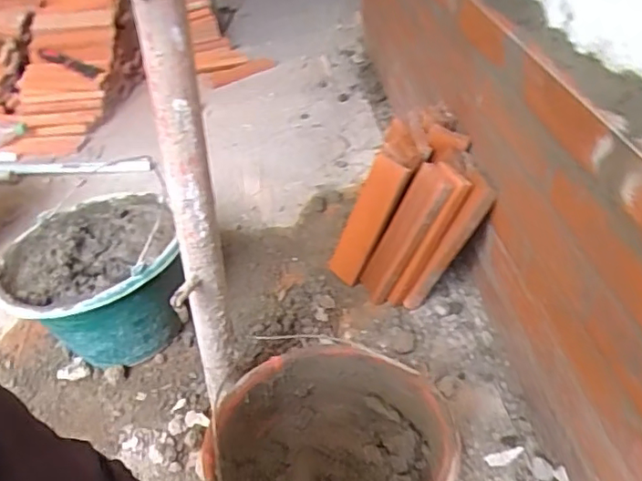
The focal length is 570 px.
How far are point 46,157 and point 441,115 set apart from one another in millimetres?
989

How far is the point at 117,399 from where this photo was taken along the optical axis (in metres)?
0.807

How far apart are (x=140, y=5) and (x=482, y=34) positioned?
489 mm

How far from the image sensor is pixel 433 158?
0.870 m

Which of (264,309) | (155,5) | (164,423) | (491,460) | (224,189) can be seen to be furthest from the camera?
(224,189)

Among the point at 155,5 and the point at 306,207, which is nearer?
the point at 155,5

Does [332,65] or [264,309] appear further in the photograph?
[332,65]

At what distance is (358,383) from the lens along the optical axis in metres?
0.652

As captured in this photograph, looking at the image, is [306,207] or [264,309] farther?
[306,207]

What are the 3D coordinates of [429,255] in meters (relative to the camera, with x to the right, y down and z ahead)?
(0.162, 0.022, 0.860)

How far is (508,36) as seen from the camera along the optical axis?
0.703 m

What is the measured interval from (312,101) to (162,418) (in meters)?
1.015

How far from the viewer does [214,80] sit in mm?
1732

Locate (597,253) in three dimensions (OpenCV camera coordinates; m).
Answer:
(0.255, 0.012, 0.538)

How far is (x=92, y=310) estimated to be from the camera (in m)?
0.722

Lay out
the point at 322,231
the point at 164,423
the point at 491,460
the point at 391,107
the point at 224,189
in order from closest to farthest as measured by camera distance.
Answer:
the point at 491,460 → the point at 164,423 → the point at 322,231 → the point at 224,189 → the point at 391,107

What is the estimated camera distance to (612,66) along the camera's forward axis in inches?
21.80

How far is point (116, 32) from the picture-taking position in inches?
62.04

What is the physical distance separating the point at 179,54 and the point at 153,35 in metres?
0.025

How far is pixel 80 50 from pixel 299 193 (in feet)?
3.017

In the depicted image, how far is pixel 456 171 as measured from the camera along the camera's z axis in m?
0.816

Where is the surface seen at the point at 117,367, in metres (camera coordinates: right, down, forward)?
(-0.299, 0.187, 0.835)

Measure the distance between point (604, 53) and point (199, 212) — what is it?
0.423 m
